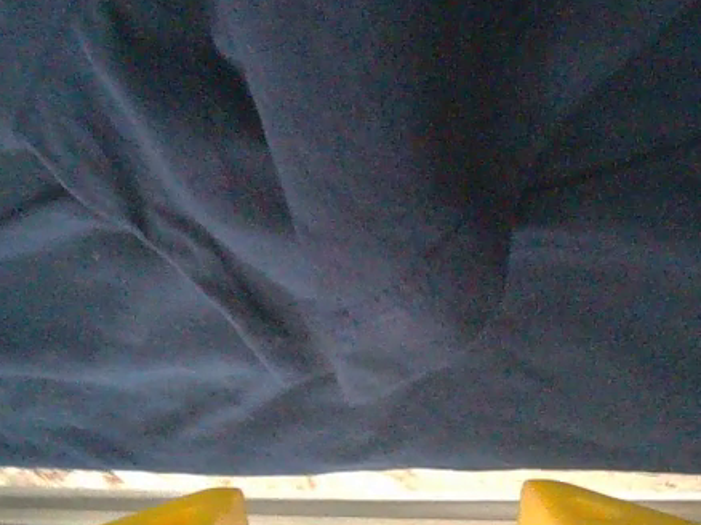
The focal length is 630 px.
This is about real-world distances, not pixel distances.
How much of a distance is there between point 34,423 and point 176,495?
2.86 inches

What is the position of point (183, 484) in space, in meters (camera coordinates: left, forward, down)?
(0.072, 0.269, 0.096)

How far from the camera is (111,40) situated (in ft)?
0.497

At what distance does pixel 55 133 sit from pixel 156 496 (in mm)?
183

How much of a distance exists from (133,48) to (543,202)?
0.333ft

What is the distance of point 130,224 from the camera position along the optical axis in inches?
7.09

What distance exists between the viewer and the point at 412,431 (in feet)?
0.621

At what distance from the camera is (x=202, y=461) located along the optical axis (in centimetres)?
24.7

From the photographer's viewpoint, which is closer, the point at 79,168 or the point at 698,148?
the point at 698,148

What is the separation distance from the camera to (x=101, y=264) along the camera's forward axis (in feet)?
0.677

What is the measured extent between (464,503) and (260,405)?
0.245ft

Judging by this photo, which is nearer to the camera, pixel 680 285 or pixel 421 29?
pixel 421 29

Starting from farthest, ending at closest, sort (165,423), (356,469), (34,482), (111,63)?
(34,482)
(165,423)
(356,469)
(111,63)

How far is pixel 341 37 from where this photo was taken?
10.5 cm

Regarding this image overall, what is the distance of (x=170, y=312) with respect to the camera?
0.679 feet

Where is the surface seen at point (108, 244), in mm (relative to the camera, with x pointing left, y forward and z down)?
(76, 198, -6)

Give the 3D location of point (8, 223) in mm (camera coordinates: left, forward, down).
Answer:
(113, 211, -13)

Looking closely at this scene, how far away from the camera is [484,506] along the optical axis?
192 millimetres

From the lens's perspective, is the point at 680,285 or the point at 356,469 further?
the point at 356,469

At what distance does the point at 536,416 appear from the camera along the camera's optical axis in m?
0.166

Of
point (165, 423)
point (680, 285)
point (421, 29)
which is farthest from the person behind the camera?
point (165, 423)

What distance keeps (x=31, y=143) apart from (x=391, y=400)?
12.6 centimetres

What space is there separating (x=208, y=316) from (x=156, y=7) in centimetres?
9.2
